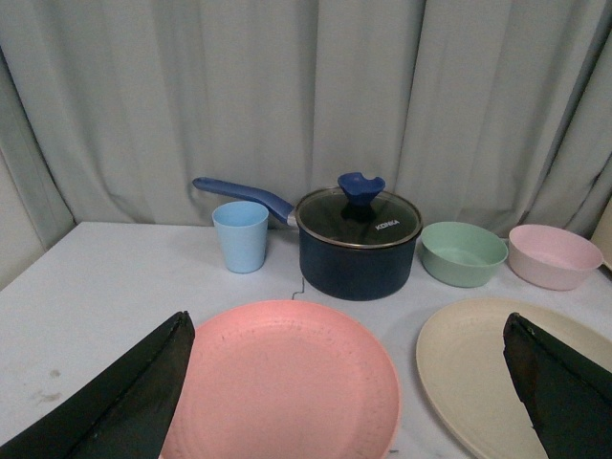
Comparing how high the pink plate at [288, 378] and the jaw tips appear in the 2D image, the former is lower.
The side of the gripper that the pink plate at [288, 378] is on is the left.
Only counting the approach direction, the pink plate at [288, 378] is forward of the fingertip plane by 19.0 cm.
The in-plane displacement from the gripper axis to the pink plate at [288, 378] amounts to 2.7 cm to the left and 25.6 cm down.
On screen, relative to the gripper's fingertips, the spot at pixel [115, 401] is lower.
